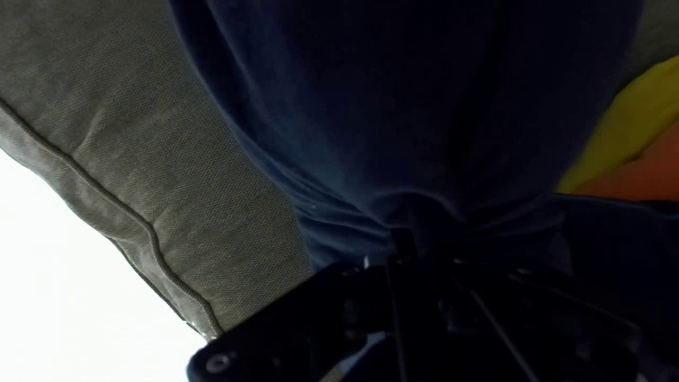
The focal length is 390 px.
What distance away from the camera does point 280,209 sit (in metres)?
0.43

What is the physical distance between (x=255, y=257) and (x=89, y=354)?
0.37 meters

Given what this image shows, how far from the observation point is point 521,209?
0.436 ft

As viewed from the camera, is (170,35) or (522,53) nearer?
(522,53)

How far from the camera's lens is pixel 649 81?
45.5 cm

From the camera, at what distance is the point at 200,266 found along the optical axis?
0.44 metres

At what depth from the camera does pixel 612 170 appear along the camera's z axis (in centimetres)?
45.3

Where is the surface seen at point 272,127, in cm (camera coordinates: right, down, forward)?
(-2.6, -2.4, 14.3)

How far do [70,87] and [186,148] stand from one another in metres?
0.13

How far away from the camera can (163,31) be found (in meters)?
0.42

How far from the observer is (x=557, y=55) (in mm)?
119

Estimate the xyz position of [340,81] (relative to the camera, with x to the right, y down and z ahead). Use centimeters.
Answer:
(-0.1, -3.6, 12.4)

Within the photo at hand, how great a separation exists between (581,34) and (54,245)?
2.152ft

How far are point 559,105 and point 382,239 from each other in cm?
7.4

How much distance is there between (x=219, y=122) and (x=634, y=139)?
473 mm

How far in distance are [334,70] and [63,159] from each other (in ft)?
1.40

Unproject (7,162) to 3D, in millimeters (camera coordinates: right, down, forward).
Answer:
(-439, -41, 511)

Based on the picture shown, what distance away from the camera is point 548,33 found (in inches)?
4.62

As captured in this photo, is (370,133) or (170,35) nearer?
(370,133)

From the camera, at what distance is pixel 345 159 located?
0.13 meters
